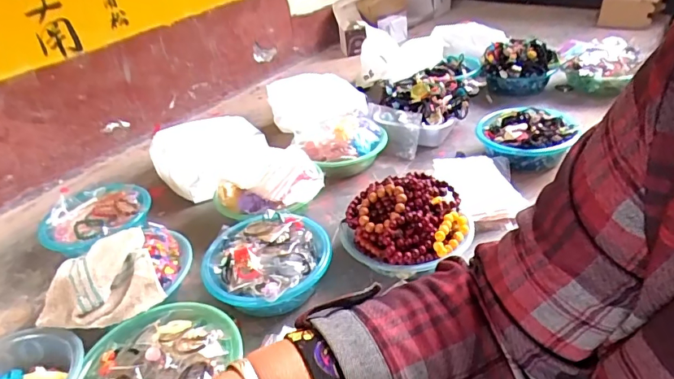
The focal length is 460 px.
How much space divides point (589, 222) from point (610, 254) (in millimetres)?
19

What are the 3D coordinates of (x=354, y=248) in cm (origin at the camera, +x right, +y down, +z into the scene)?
(3.2, 10.8, 84.5)

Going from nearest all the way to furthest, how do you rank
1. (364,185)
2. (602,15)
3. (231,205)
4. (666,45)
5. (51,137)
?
1. (666,45)
2. (231,205)
3. (364,185)
4. (51,137)
5. (602,15)

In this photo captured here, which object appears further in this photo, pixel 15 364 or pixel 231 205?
pixel 231 205

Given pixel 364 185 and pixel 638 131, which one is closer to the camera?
pixel 638 131

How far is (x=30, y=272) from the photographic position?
991 mm

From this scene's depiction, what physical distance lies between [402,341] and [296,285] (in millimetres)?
476

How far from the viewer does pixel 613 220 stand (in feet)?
0.780

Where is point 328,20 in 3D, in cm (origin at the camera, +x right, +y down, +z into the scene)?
(-3.7, -76.5, 210.8)

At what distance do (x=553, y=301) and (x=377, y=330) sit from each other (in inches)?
4.26

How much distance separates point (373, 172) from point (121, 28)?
90.7 cm

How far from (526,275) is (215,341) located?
512mm

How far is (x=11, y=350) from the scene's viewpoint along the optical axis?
0.750 m

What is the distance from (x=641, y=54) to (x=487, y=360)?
133.6 cm

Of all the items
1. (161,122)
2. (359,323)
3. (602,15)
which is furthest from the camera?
(602,15)

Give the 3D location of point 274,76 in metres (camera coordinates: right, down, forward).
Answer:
(-0.262, -0.474, 1.942)

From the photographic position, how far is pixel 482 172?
3.576ft

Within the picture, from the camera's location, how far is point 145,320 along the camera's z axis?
0.741 metres

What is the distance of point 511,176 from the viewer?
1.068 metres

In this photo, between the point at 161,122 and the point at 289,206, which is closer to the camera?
the point at 289,206

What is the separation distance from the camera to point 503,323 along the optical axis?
0.306 metres

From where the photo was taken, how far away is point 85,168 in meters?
1.368

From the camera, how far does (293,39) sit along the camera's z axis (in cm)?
193.3
